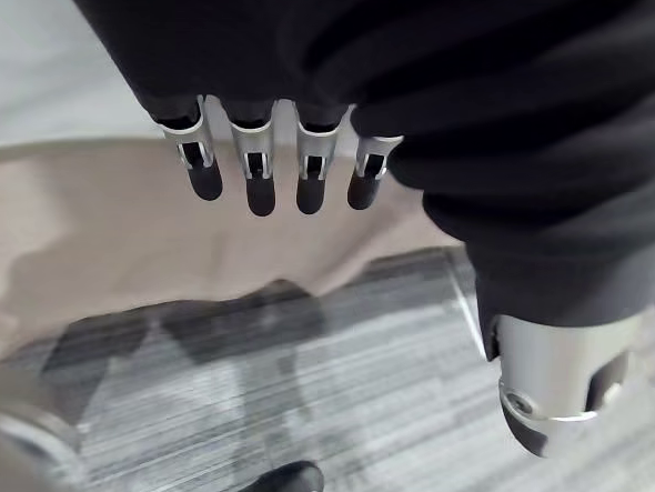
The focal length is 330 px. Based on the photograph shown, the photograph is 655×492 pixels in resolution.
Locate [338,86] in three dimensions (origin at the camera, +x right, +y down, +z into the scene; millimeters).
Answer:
(2, -30, 65)

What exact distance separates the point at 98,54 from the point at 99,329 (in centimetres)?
45.5

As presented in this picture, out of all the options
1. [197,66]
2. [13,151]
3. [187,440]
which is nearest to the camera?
[197,66]

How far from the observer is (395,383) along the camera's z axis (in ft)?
2.003

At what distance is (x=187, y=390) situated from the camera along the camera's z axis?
0.512 m

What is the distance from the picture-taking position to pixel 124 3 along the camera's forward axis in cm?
5.8

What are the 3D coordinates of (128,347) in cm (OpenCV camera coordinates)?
(-30.3, 15.4, 50.7)

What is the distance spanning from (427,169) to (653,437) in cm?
107.8

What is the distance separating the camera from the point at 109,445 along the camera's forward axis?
1.503 feet

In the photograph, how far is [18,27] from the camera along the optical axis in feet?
0.511

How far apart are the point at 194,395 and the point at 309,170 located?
19.19 inches

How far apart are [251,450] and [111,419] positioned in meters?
0.205

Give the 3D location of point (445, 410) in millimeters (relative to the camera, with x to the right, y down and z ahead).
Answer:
(220, 307, 620)

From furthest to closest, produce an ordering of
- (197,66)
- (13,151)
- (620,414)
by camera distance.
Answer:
1. (620,414)
2. (13,151)
3. (197,66)

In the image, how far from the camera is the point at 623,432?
71.5cm

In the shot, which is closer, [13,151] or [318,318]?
[13,151]

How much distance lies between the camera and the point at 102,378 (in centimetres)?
48.4

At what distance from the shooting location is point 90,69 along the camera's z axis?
18.1cm

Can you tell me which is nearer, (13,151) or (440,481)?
(13,151)

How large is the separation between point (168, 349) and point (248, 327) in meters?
0.126

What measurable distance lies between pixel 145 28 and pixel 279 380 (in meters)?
0.559

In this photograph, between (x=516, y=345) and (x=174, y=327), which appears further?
(x=174, y=327)

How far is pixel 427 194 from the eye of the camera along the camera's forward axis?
0.076 m
